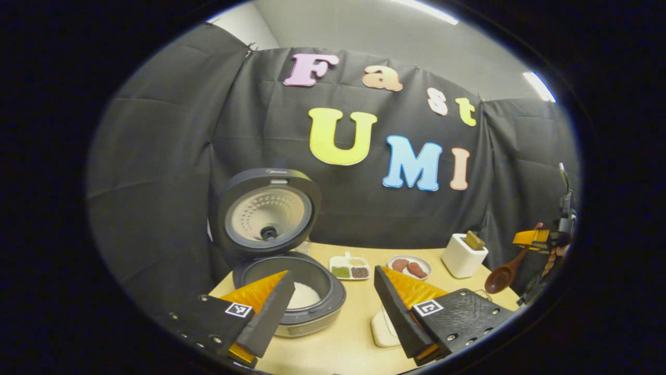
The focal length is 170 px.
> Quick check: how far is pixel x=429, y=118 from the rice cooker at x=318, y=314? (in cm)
~108.9 cm
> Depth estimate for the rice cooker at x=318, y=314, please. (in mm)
~225 mm
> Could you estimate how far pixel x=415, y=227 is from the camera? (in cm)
~87.0 cm
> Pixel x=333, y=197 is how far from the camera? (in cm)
~81.6 cm
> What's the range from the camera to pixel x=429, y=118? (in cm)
~76.9 cm
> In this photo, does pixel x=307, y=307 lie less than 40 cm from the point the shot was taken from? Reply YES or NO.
YES
